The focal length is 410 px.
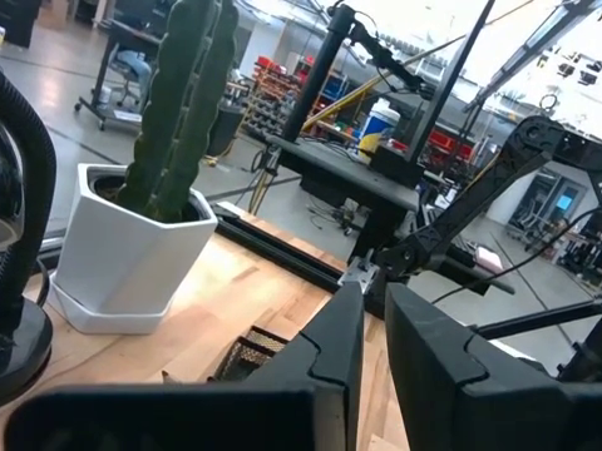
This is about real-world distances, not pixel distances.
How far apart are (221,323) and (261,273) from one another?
17.9 cm

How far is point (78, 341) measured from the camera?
16.12 inches

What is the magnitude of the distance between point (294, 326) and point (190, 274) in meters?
0.166

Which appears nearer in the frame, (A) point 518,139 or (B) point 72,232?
(B) point 72,232

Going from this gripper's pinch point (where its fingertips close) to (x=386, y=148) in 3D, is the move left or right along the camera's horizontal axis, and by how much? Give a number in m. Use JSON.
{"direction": "right", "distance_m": 0.295}

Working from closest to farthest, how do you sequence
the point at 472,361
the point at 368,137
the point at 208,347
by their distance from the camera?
the point at 472,361, the point at 208,347, the point at 368,137

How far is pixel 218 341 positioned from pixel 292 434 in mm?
481

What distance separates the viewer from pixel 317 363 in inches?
2.51

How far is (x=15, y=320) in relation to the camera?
0.360 m

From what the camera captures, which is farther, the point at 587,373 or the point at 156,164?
the point at 587,373

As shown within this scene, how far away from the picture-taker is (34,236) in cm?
32.9

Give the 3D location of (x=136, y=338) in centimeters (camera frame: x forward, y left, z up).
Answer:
(44.3, 17.0, -11.8)

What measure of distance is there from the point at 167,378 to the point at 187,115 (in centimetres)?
25.1

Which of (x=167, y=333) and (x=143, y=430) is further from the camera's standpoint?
(x=167, y=333)

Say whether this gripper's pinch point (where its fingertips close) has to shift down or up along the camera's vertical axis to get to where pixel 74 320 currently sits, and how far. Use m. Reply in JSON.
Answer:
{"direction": "down", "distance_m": 0.075}

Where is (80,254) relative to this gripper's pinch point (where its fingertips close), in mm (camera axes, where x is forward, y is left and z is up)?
(289, 223, -9)

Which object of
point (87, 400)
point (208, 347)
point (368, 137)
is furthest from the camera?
point (368, 137)

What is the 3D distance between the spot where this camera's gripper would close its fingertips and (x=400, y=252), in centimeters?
57.7

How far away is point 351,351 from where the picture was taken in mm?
68

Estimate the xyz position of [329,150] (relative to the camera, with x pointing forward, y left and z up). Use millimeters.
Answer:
(1424, -102, 262)

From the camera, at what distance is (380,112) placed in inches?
66.71

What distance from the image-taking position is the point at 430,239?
0.643 m

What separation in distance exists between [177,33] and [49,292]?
0.292m

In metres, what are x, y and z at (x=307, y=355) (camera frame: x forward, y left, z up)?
(0.067, -0.001, -0.021)

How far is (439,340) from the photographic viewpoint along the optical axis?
0.231 ft

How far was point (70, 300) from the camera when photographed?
412 mm

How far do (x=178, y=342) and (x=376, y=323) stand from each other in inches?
13.77
